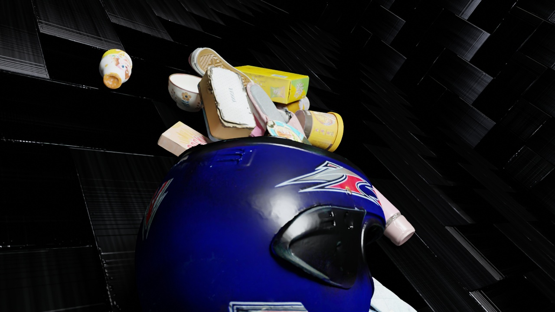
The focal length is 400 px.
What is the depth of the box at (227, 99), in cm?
83.4
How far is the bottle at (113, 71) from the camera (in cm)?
83.6
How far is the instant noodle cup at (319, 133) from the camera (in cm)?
110.8
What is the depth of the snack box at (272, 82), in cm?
115.6
